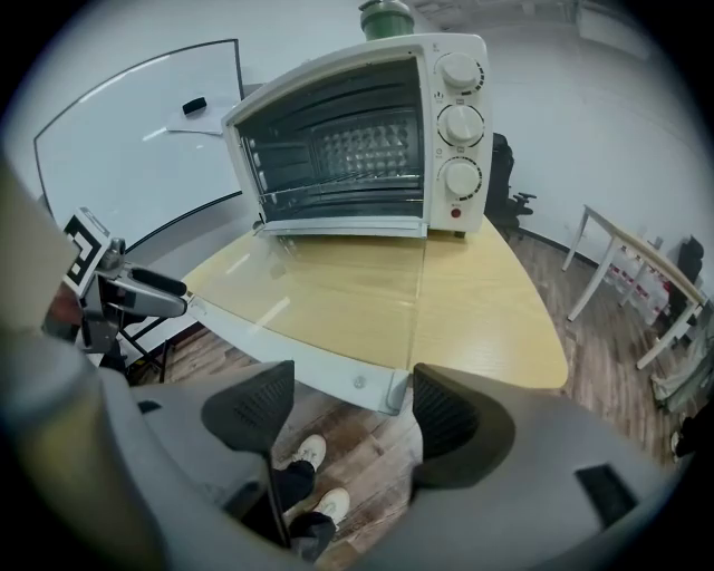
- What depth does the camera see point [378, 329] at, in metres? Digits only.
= 0.136
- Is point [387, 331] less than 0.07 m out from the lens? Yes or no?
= no
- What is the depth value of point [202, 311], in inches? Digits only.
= 7.3
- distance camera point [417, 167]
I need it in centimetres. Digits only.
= 36.2
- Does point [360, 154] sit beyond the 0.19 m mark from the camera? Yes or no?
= yes
